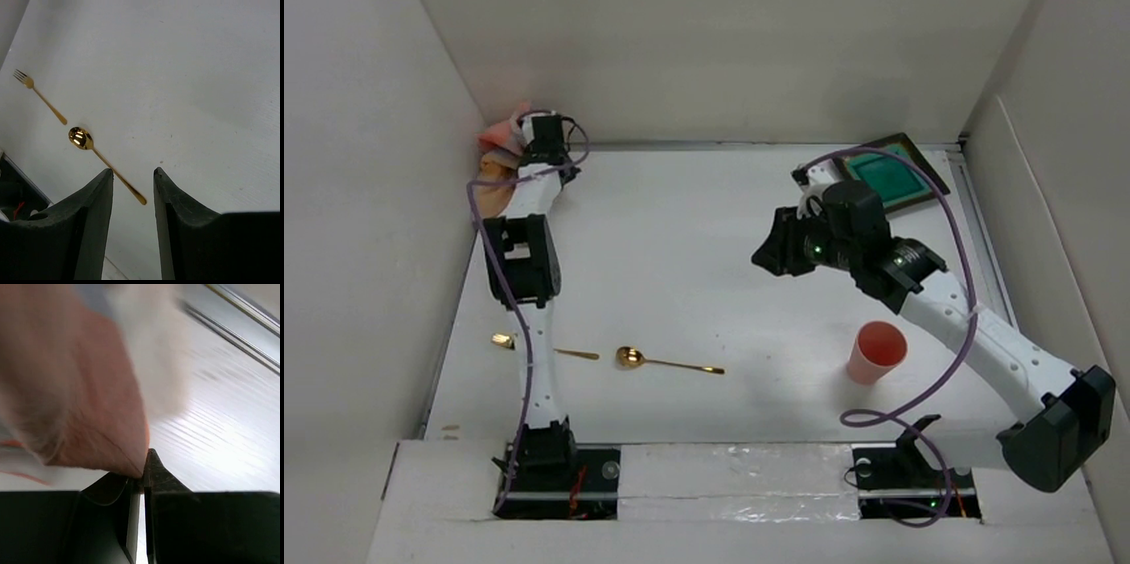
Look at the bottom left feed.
Looking at this photo, what's the depth of the cloth mat seen at (74, 389)?
14.6 centimeters.
Looking at this photo, what's the depth of the spot at (59, 343)?
14.4 centimeters.
Looking at this photo, what's the depth of the spot at (260, 345)?
17.0 centimeters.
Looking at this photo, what's the depth of the spot at (37, 471)?
15.4 centimeters.
Looking at this photo, what's the depth of the spot at (184, 309)?
16.3 centimeters.
Looking at this photo, what's the depth of the spot at (129, 521)?
8.1 centimeters.
If I drew a straight line from the cloth mat seen at (74, 389) to the spot at (129, 521), how long would it be?
Straight line: 9.4 centimeters.
